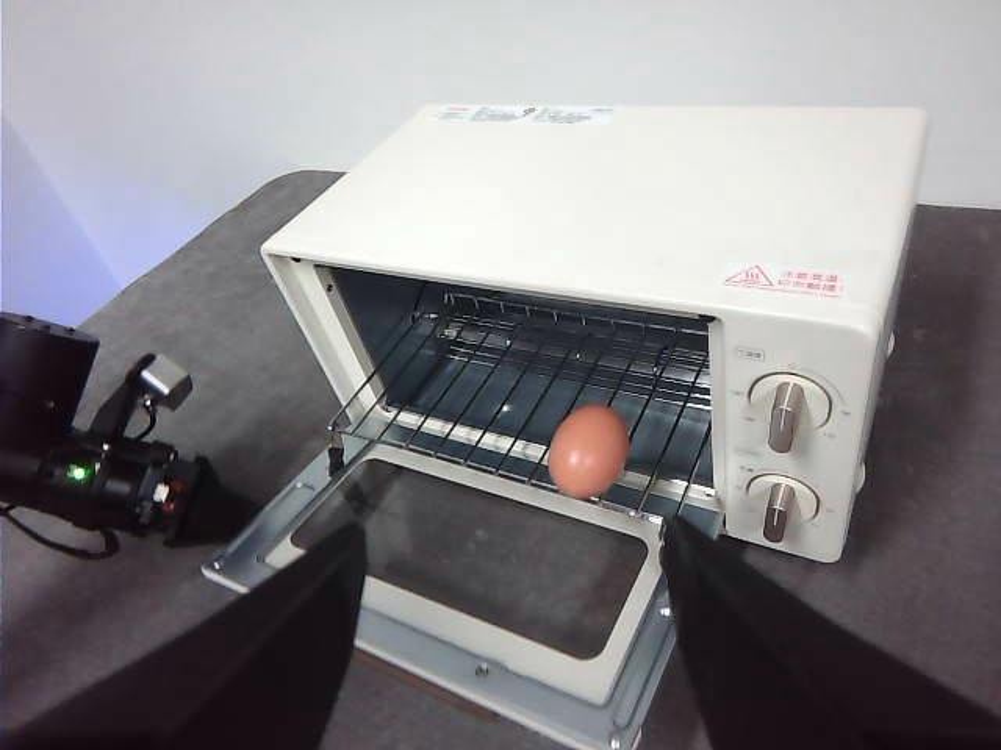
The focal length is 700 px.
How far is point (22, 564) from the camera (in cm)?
56.5
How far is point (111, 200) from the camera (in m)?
1.15
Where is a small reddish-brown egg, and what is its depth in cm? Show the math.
Pixel: (590, 450)
Edge pixels: (573, 497), (603, 405)
Apparent size = sqrt((603 - 573)**2 + (497 - 405)**2) = 97 px
Real size ~ 5.9 cm
Distance = focal length * real size / apparent size = 700 * 5.9 / 97 = 42.6 cm
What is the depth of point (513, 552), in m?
0.48
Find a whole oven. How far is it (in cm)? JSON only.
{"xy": [657, 188], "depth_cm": 40.3}
